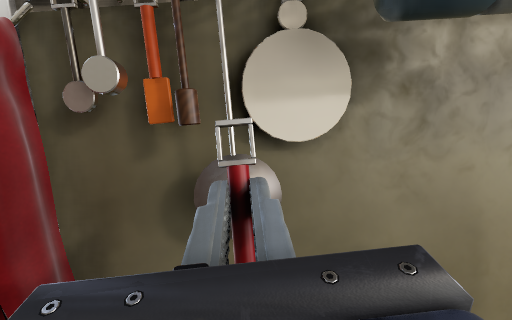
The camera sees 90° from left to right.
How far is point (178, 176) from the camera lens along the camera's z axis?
341 mm

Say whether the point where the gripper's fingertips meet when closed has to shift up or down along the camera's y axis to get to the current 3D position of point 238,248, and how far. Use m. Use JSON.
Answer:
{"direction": "down", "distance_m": 0.032}

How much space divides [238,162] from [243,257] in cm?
5.7

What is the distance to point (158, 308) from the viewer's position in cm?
6.2

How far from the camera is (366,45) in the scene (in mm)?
325

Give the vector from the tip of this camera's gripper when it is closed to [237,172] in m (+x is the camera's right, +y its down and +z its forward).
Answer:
(-0.001, -0.013, -0.007)

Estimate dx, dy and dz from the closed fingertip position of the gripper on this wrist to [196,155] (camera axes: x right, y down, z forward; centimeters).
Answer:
(-6.8, -2.7, 17.6)

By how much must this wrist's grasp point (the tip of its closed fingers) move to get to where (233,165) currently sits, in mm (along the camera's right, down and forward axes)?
(-4, -17, -3)

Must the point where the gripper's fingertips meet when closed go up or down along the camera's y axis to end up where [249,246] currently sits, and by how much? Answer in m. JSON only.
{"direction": "down", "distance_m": 0.031}

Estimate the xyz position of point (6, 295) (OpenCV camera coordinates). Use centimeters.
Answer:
(-22.6, 12.3, 23.2)

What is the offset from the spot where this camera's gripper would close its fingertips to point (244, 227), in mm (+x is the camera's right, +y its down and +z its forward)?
(3, 19, -10)

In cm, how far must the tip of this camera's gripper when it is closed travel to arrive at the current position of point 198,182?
13.2

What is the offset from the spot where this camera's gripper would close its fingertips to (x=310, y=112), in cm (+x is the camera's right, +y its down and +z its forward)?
(7.6, -7.8, 14.5)

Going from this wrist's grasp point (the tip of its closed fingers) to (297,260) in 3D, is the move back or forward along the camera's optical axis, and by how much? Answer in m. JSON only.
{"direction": "back", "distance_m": 0.089}

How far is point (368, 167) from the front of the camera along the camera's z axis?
1.142 feet

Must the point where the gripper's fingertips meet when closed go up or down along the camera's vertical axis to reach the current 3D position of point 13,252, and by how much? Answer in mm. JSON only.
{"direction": "down", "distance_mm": 65}

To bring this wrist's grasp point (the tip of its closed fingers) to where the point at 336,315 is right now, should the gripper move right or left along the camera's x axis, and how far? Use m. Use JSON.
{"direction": "right", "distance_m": 0.028}

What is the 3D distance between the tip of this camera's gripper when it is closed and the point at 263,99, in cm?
17.0
